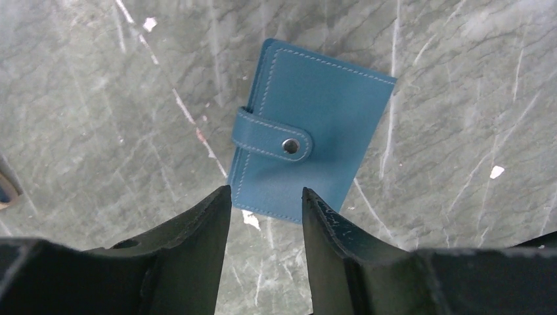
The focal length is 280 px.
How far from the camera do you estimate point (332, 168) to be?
17.2 cm

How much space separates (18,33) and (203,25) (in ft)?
0.349

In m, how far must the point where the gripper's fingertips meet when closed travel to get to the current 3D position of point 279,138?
0.033

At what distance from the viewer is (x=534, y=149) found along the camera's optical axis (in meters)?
0.190

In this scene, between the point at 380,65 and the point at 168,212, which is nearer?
the point at 380,65

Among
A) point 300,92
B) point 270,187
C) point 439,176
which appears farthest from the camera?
point 439,176

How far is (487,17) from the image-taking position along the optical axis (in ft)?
0.520

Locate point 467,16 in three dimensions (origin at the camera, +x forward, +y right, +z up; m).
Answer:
(0.158, 0.107, 0.081)

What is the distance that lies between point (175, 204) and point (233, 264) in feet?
0.226

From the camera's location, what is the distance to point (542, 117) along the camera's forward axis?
0.181 meters

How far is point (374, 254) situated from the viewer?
0.219 ft

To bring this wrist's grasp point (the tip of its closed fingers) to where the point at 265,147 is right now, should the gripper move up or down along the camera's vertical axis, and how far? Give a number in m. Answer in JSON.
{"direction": "up", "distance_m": 0.024}

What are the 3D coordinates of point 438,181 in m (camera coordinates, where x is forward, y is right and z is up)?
(0.199, 0.114, -0.016)

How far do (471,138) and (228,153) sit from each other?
16.2 cm

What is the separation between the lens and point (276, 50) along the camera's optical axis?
0.146m

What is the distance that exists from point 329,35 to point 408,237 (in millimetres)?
160

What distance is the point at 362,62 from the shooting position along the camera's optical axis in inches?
6.61

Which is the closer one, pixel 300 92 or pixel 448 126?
pixel 300 92

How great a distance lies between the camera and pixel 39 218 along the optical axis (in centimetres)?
21.0

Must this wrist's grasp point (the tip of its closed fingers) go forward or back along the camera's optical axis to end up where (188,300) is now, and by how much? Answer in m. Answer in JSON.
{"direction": "back", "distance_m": 0.068}

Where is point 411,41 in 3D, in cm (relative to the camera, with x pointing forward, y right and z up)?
(16.3, 7.8, 6.8)

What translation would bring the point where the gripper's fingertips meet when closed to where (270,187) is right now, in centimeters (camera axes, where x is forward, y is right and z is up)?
(2.7, 0.1, 0.0)

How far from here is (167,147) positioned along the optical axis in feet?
0.618

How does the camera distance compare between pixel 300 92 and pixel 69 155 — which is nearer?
pixel 300 92

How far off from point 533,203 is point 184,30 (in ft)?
0.880

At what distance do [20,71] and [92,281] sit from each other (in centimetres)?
19.1

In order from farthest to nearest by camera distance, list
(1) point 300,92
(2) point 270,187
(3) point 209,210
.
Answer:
(2) point 270,187
(1) point 300,92
(3) point 209,210
